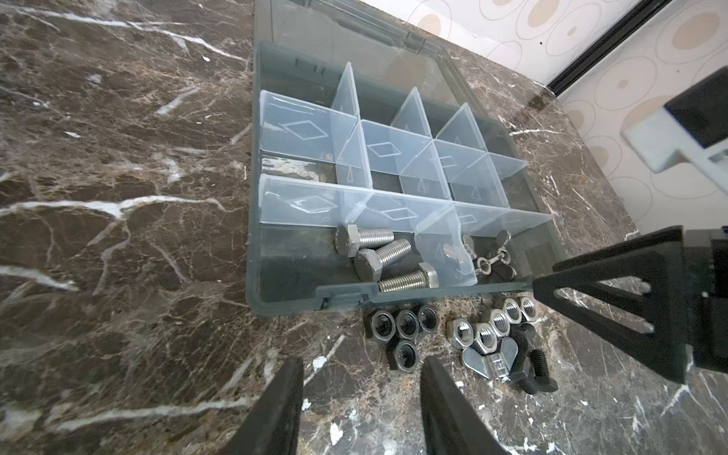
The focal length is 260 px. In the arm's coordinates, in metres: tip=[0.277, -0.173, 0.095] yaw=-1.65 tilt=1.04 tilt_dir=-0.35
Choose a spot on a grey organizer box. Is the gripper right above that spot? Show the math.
Grey organizer box: at (451, 201)
Spot straight below the gripper: (301, 378)
Offset right in the image ≈ 0.092 m
Offset up in the image ≈ 0.115 m
Image right, in the arm's axes = (cos(yaw), sin(yaw)) = (cos(-1.65), sin(-1.65)) = (-0.079, -0.997)
Image up, in the arm's axes = (-sin(yaw), cos(yaw)) = (0.997, -0.079)
Move = offset right · image right + offset up · image up = 0.092 · (-0.079, -0.997) + 0.115 · (0.997, -0.079) = (0.107, -0.101) m
Target = tip + move = (0.277, -0.173) + (0.107, -0.101) = (0.384, -0.274) m
Distance to move = √(0.107² + (-0.101)²) = 0.147 m
Lined up (within 0.02 m)? 0.147 ≥ 0.02, so no
